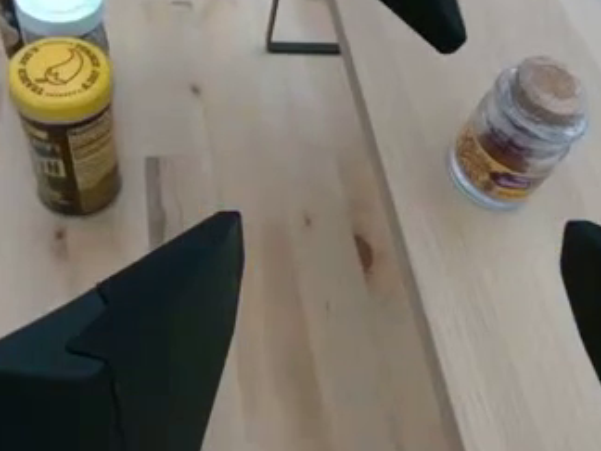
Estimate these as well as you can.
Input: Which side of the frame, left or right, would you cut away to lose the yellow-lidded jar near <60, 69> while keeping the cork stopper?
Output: left
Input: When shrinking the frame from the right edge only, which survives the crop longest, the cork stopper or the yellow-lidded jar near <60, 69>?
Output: the yellow-lidded jar
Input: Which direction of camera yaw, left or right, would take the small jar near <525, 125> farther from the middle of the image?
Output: left
